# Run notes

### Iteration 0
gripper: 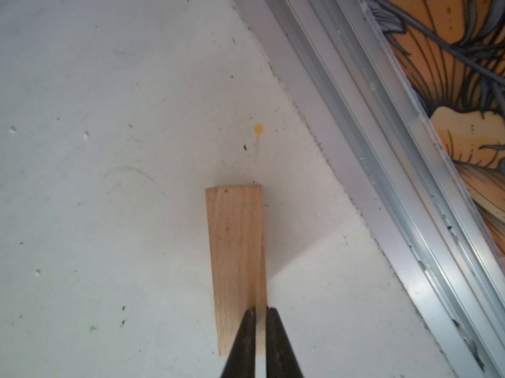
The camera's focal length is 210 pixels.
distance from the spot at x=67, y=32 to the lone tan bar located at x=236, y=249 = 5.0 inches.
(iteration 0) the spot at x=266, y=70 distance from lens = 4.1 inches.
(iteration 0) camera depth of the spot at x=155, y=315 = 4.5 inches.

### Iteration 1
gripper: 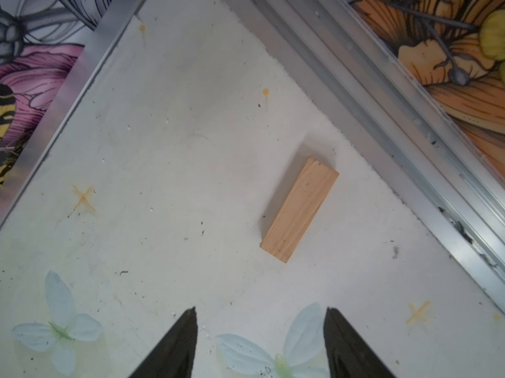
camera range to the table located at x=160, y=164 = 7.5 inches.
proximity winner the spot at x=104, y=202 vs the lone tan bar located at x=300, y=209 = The lone tan bar located at x=300, y=209.
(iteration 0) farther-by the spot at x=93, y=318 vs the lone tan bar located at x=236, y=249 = 0.9 inches.

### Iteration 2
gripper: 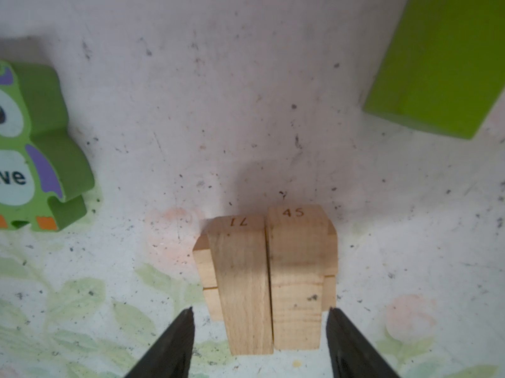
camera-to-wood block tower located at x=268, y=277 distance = 3.9 inches.
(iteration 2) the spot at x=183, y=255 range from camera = 5.1 inches.
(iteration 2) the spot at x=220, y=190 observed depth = 4.5 inches.
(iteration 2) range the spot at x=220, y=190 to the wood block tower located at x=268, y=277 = 1.9 inches.
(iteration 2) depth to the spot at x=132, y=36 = 3.7 inches.
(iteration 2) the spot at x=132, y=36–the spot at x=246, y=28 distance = 1.9 inches.
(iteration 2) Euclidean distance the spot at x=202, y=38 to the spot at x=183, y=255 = 4.2 inches.
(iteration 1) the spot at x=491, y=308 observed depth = 5.9 inches.
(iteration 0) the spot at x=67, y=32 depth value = 4.3 inches.
